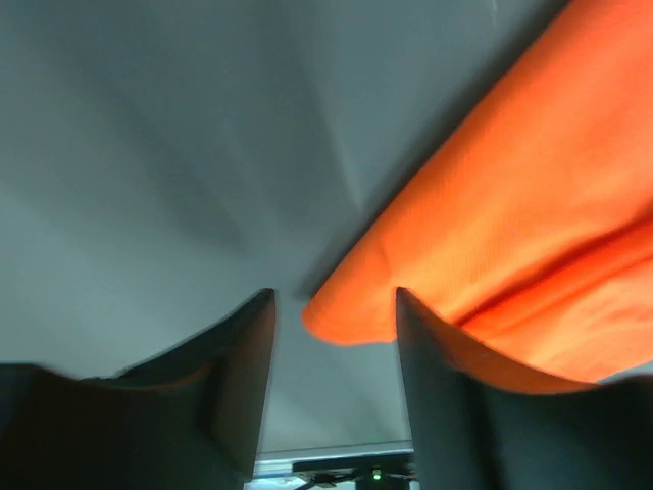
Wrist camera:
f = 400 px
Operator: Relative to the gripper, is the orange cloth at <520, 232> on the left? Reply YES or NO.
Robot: NO.
